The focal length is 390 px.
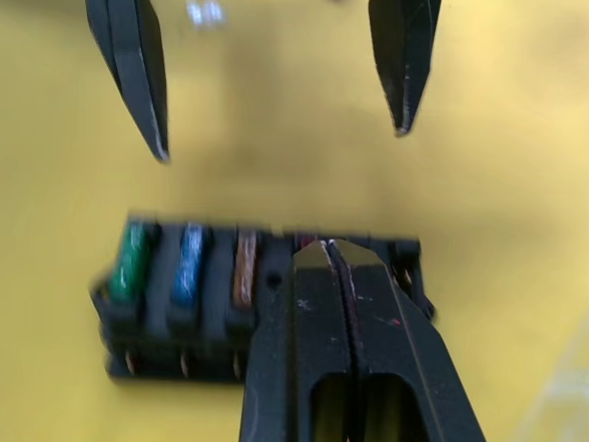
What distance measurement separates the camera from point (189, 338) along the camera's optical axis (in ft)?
0.37

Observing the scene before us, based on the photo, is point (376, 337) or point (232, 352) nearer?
point (376, 337)

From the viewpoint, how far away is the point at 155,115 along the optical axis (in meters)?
0.12

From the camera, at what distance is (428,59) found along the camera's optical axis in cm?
11.7

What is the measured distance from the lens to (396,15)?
0.12m

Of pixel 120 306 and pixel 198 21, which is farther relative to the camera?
pixel 198 21

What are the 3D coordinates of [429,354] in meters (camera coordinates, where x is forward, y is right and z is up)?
(0.061, 0.021, -0.021)

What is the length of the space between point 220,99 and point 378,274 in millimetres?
137

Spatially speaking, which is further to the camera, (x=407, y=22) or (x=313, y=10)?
(x=313, y=10)

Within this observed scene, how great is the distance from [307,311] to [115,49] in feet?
0.31

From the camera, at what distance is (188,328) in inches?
4.41

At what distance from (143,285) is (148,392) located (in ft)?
0.13

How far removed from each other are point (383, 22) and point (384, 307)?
0.11m

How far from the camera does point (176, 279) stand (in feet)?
0.38

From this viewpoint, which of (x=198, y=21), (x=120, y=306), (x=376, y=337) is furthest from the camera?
(x=198, y=21)

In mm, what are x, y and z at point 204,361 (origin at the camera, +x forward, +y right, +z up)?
(121, -28, -44)

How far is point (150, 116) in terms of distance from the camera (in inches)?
4.55

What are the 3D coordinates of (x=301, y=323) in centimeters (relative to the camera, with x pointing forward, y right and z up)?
(6.2, 0.1, -1.6)

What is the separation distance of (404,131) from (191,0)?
0.16 m

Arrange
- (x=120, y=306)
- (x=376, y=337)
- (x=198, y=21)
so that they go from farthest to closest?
(x=198, y=21)
(x=120, y=306)
(x=376, y=337)

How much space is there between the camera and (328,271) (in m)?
0.07

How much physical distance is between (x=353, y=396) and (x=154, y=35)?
0.402 feet

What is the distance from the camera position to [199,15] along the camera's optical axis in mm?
206
